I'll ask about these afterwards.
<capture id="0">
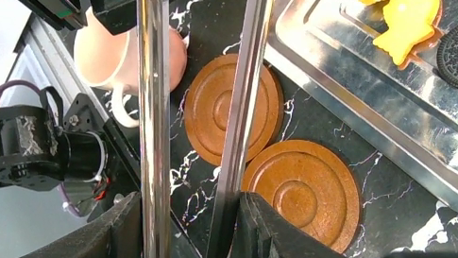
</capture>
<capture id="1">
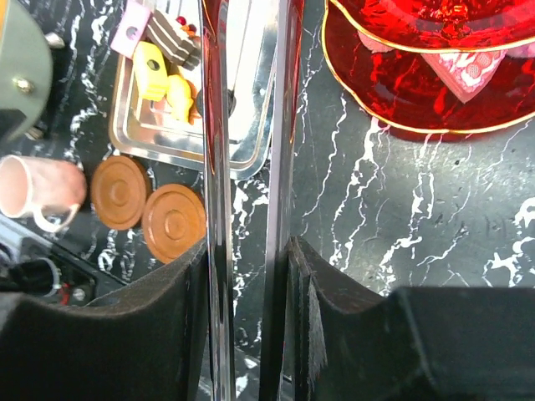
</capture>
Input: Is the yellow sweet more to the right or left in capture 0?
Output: right
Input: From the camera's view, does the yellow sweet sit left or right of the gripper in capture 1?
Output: left
